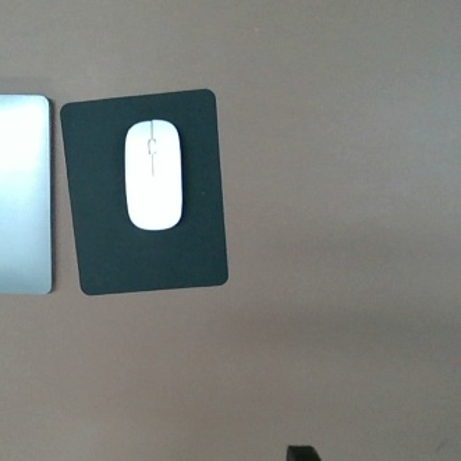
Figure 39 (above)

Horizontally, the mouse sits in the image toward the left.
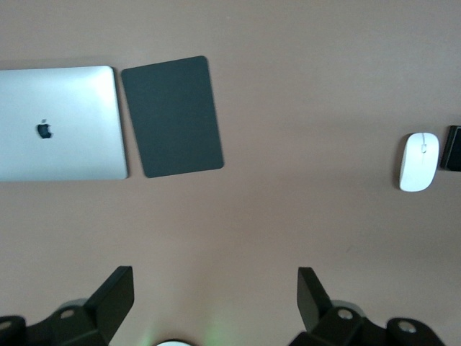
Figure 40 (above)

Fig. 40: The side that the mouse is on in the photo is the right.
